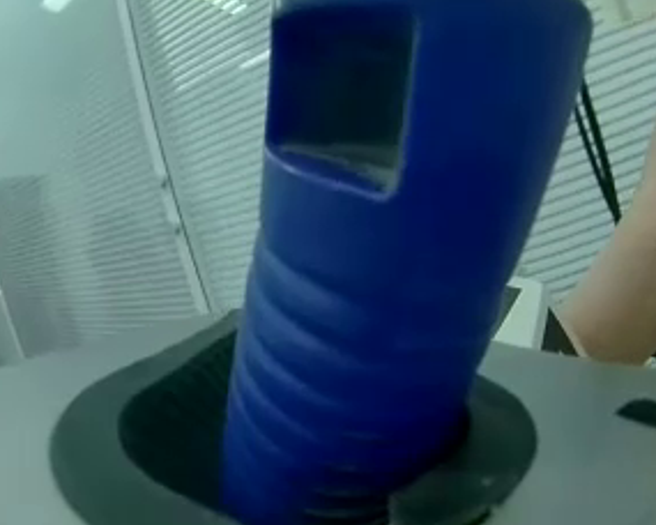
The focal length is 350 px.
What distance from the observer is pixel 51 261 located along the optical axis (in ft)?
3.69

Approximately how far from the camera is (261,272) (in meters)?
0.08

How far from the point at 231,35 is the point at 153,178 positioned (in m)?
0.44

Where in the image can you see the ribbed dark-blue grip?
(385, 240)

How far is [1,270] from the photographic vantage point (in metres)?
1.32

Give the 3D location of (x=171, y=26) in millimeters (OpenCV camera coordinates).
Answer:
(-400, -587, 686)

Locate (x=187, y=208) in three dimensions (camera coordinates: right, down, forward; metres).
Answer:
(-0.359, -0.126, 0.848)

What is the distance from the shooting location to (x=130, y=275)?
38.81 inches

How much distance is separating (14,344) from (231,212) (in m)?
1.66

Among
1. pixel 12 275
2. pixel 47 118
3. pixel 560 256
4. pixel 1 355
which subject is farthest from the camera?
pixel 1 355

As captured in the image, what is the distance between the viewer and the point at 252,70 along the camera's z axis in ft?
2.21

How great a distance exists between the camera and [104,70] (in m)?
0.78

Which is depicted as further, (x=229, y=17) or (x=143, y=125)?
(x=143, y=125)

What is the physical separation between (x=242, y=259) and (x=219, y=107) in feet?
1.23

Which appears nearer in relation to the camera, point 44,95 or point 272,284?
point 272,284

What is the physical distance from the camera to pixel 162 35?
70.3 cm

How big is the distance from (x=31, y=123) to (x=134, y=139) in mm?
617

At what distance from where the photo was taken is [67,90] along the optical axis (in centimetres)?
84.6
